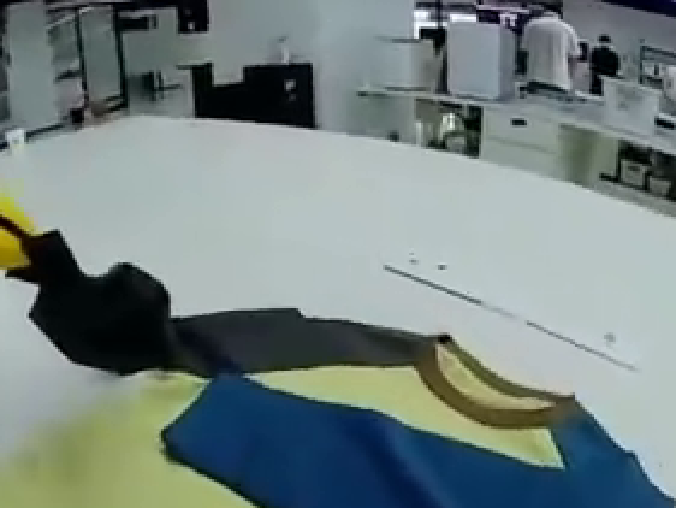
Operator: does pixel (439, 46) sit further than 500 cm away from the lens
[1] Yes [2] No
Robot: 2
Operator: How far back from the lens is pixel (388, 13)?
[1] 307.1 cm [2] 644.7 cm [3] 146.3 cm
Robot: 1
Operator: What distance is pixel (362, 184) from the camera at?
[1] 37.1 cm [2] 57.0 cm [3] 134.4 cm [4] 87.5 cm
Robot: 4
Operator: Quick check: how far is pixel (362, 184) from pixel (388, 13)?
[1] 144.0 cm [2] 42.1 cm [3] 77.9 cm [4] 266.5 cm
Robot: 4
Operator: Depth-wise, how much farther is pixel (653, 184) than pixel (378, 434)?
[1] 237.2 cm [2] 363.3 cm
Robot: 2
